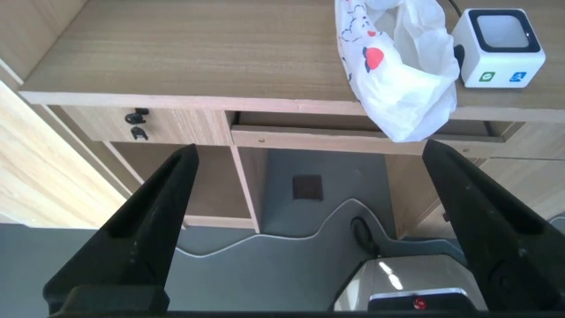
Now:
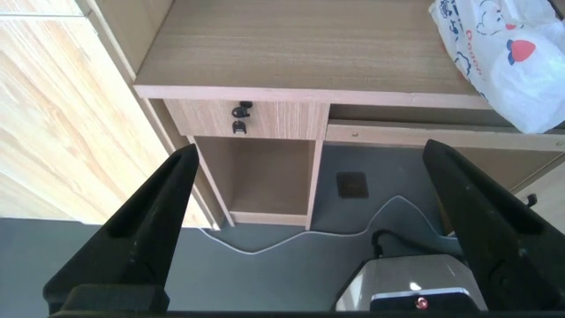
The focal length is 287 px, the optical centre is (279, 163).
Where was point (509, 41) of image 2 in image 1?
[364, 49]
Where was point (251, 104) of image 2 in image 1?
[147, 111]
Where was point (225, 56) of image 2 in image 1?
[120, 63]
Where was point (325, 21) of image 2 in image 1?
[230, 26]
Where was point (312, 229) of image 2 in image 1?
[262, 232]
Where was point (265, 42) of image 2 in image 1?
[163, 48]
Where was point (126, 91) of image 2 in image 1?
[14, 97]
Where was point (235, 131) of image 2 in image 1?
[136, 137]
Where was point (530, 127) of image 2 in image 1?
[396, 135]
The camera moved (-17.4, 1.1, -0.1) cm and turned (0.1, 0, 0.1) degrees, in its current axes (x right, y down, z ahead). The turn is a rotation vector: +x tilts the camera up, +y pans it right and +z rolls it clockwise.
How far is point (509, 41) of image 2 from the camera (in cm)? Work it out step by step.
Same point in image 1: (364, 49)
Lens distortion: small
With the camera's turn undone = (364, 49) rotated by (-0.1, 0, -0.1) degrees = (364, 49)
Shift in x = 364 − 509 = -145 px
Pixels from centre = 364 − 279 = 85 px
Depth = (focal length × move right − pixels from centre × move ahead) / shift = (287 × (-17.4) − 85 × (-0.1)) / (-145) = (-4993.8 − (-8.5)) / (-145) = -4985.3 / (-145) = 34.4 cm
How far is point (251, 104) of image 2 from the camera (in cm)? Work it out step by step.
Same point in image 1: (147, 111)
Lens distortion: small
With the camera's turn undone = (147, 111) rotated by (-0.1, 0, -0.1) degrees = (147, 112)
Shift in x = 147 − 251 = -104 px
Pixels from centre = 147 − 279 = -132 px
Depth = (focal length × move right − pixels from centre × move ahead) / shift = (287 × (-17.4) − (-132) × (-0.1)) / (-104) = (-4993.8 − 13.2) / (-104) = -5007 / (-104) = 48.1 cm
